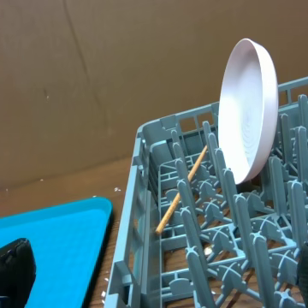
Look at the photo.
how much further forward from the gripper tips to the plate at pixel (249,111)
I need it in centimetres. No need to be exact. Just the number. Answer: 30
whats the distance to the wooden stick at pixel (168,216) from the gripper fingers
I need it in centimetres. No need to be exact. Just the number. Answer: 25
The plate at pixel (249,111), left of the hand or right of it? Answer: right
